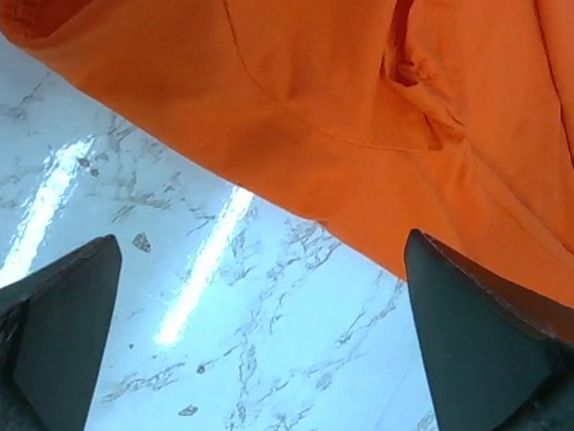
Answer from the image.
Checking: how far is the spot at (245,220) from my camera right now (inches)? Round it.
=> approx. 10 inches
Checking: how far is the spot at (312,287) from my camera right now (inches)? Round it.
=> approx. 12 inches
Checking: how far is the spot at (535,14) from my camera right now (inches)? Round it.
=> approx. 12 inches
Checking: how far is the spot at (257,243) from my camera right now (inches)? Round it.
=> approx. 10 inches
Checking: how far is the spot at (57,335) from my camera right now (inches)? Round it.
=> approx. 4 inches
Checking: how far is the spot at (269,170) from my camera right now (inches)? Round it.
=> approx. 9 inches
